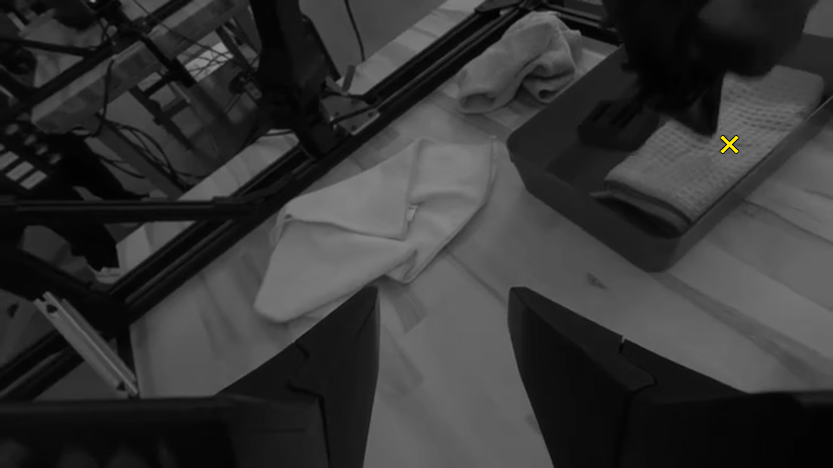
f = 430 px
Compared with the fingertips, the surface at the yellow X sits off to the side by 26.8 centimetres to the right.
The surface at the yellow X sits 37.0 centimetres from the camera.
